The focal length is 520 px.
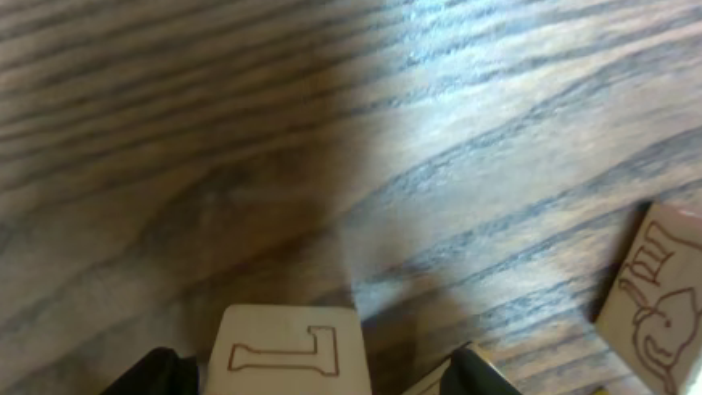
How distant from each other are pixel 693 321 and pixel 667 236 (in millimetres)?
17

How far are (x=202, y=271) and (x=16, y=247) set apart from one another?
0.133 feet

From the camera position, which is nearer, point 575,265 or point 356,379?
point 356,379

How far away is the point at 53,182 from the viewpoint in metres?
0.103

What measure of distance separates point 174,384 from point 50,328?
4.4 cm

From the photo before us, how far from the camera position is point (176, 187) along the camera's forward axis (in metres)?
0.105

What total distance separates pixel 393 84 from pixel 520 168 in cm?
3.1

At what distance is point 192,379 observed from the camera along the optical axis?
10.0cm

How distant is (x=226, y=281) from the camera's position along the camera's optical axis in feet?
0.367

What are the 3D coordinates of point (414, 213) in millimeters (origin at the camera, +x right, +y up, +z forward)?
(13, -3, 110)

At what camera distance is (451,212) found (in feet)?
0.362

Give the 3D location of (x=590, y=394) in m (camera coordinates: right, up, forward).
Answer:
(0.055, -0.045, 0.126)

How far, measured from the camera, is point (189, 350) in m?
0.116

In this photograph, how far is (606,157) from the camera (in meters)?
0.109

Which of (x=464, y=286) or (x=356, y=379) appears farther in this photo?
(x=464, y=286)

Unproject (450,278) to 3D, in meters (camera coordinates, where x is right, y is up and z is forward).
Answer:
(0.021, -0.017, 0.115)

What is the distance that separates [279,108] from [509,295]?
0.064m

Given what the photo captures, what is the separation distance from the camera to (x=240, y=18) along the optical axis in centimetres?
9.6

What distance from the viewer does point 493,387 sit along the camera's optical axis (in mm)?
84
